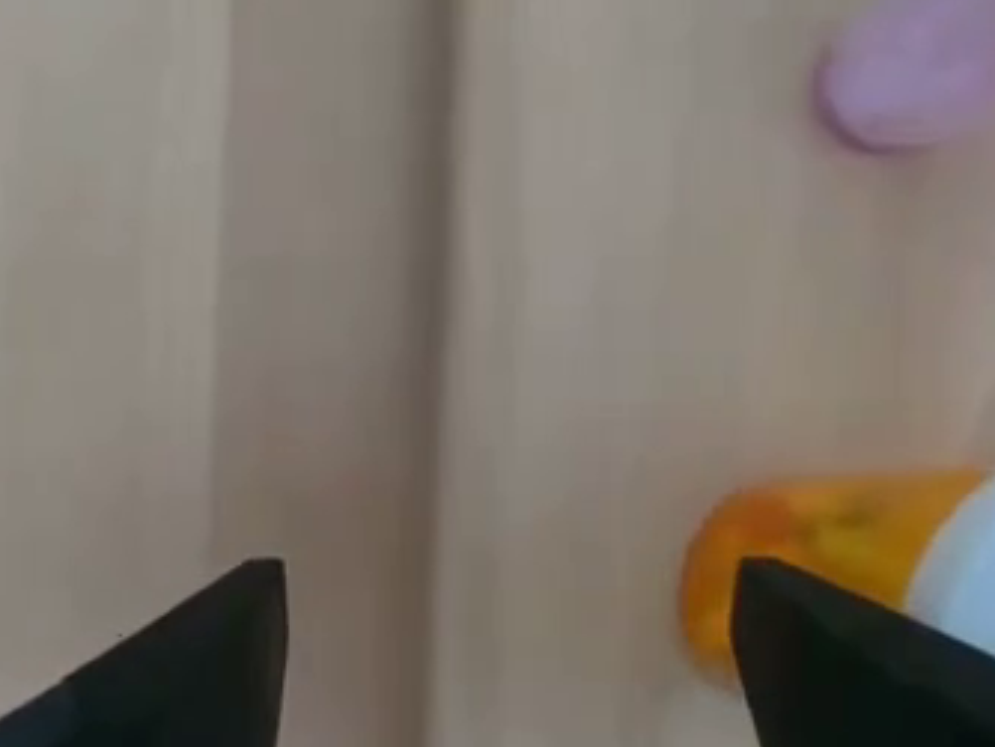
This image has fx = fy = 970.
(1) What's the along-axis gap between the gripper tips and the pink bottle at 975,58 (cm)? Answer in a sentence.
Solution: The axial distance from the jaws to the pink bottle at 975,58 is 4.4 cm.
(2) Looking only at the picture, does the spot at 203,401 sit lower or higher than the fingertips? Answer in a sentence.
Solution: The spot at 203,401 is higher in the picture.
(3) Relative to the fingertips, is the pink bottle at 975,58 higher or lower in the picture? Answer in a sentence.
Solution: The pink bottle at 975,58 is higher in the picture.
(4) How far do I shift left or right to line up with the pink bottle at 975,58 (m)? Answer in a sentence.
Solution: To line the gripper up with the pink bottle at 975,58, it needs to move 0.066 m to the right.
